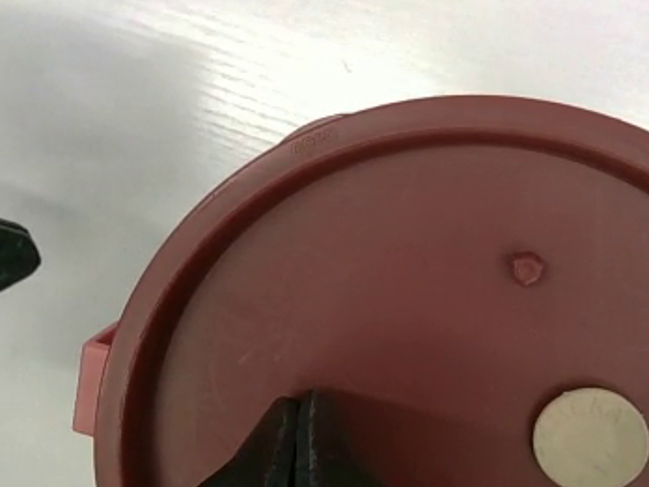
* **distance from camera to point (566, 254):** 129 millimeters.
* **nearest pick (point (442, 6), point (211, 347)):** Point (211, 347).
* **camera range to point (558, 254):** 130 millimeters.
* **camera depth of point (193, 362):** 149 millimeters.
* **farther item, point (107, 90) vs point (498, 476):** Point (107, 90).
* **estimated 3D distance, point (107, 90) to point (193, 362):** 201 millimeters.
